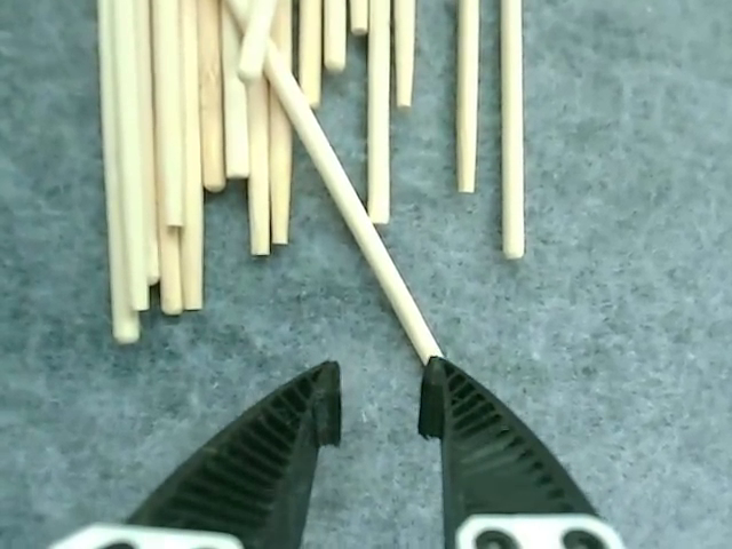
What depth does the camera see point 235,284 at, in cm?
14.7 cm
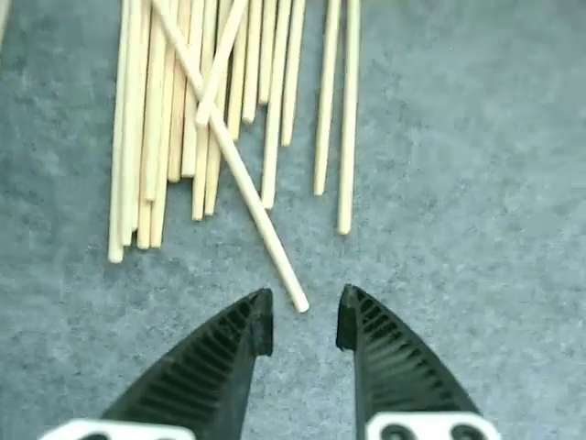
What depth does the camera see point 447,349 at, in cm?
23.2 cm
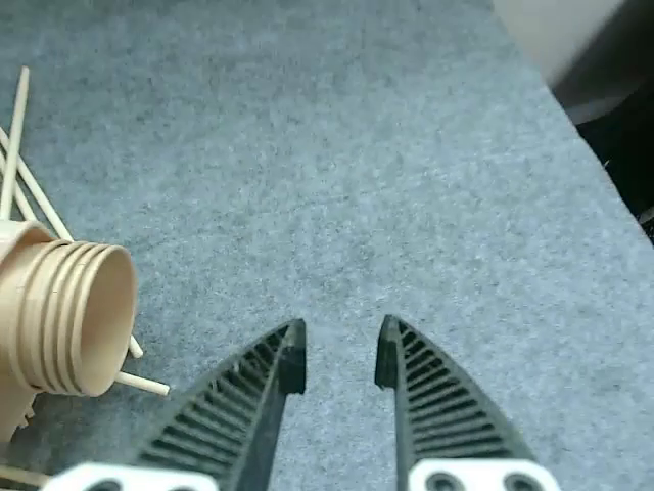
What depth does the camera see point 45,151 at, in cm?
31.6 cm
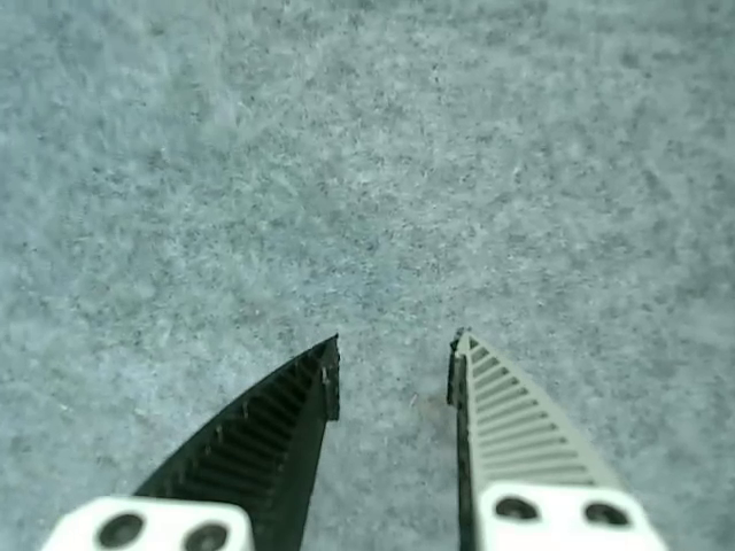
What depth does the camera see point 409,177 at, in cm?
12.6 cm
